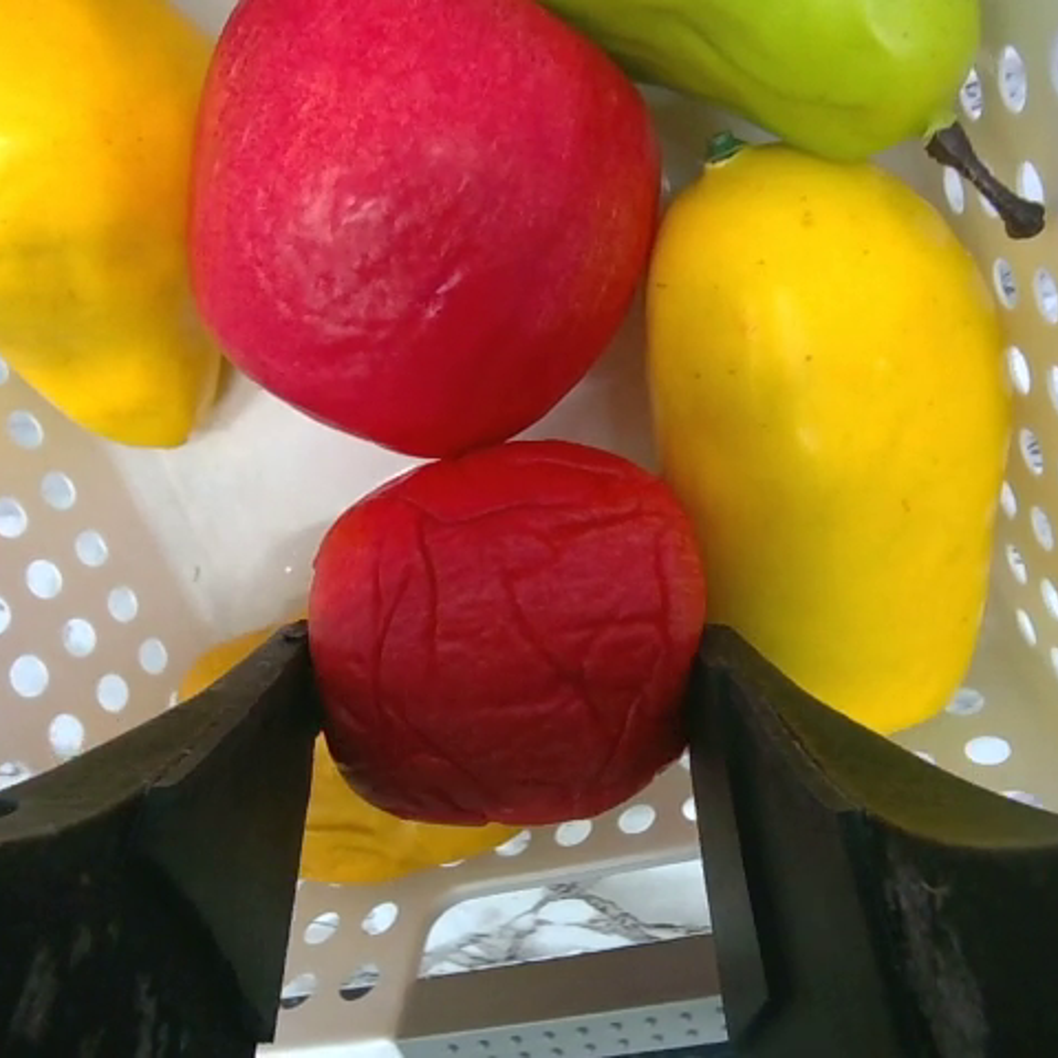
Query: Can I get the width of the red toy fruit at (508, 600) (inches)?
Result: 2.2 inches
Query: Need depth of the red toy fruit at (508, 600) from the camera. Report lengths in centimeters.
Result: 11.9 centimeters
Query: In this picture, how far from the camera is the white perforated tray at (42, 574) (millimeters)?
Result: 184 millimeters
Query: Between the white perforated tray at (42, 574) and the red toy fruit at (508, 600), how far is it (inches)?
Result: 4.8 inches
